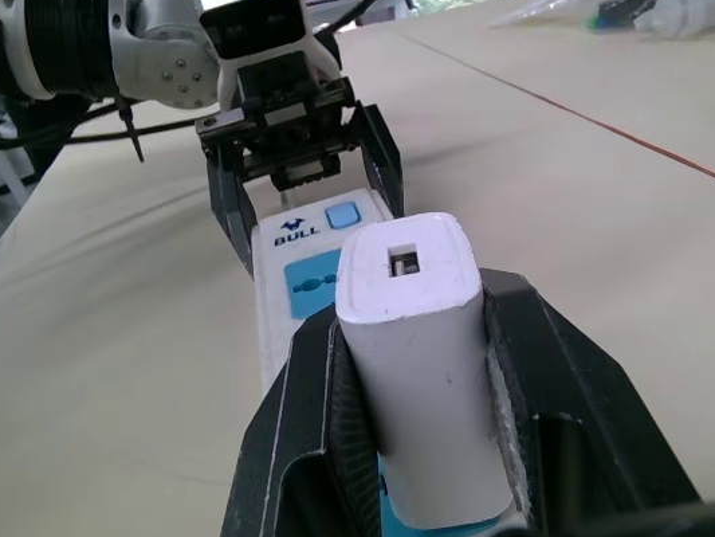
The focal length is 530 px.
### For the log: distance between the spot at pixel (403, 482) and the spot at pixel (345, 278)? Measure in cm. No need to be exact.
Around 4 cm.

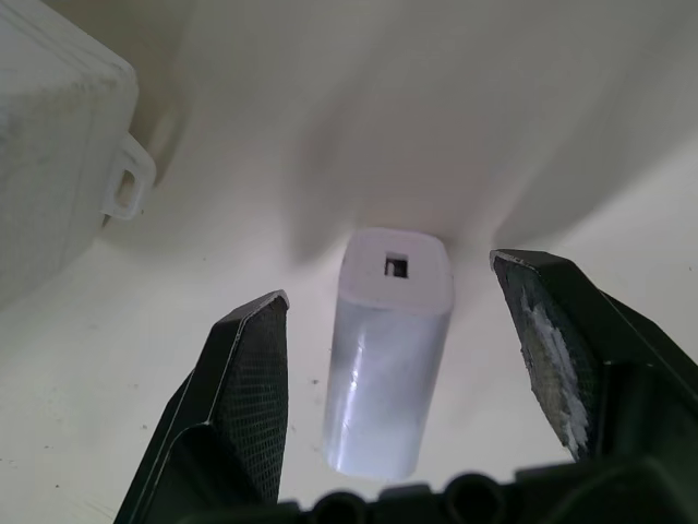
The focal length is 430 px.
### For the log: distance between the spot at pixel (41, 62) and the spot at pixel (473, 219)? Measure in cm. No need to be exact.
Around 9 cm.

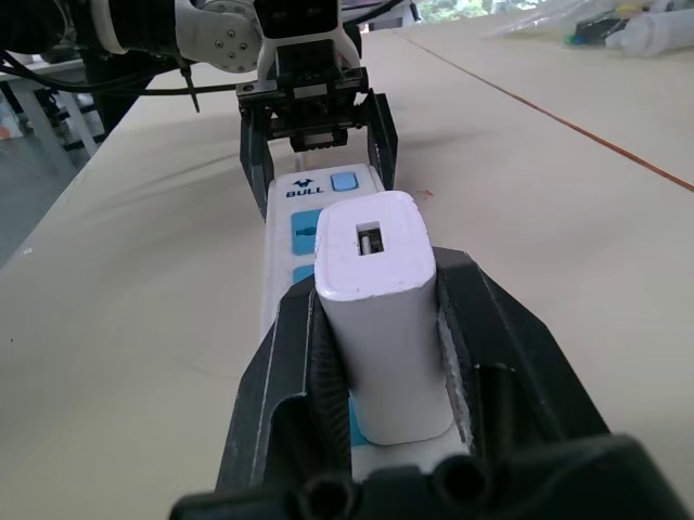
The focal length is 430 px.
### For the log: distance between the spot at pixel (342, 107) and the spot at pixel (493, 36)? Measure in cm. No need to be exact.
Around 40 cm.

